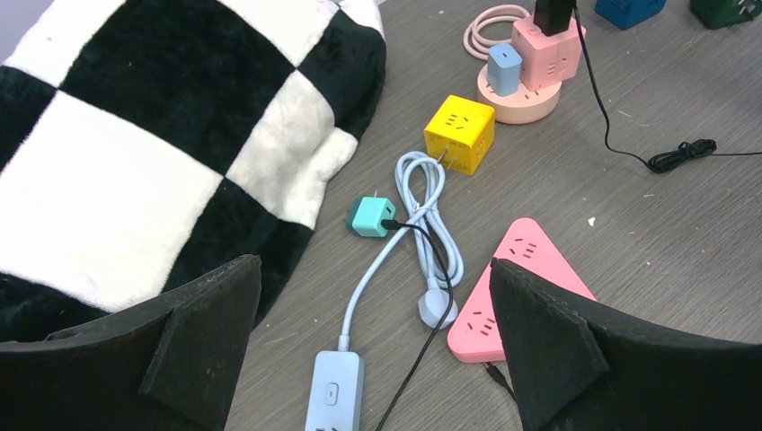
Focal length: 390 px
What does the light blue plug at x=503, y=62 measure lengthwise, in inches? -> roughly 2.3 inches
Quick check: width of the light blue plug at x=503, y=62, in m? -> roughly 0.038 meters
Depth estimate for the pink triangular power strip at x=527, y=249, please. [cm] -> roughly 36.5 centimeters
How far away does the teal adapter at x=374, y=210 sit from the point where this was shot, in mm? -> roughly 426 millimeters
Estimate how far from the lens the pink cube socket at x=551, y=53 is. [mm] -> roughly 420 millimeters
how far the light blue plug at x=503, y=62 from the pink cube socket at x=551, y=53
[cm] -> roughly 5.0 centimeters
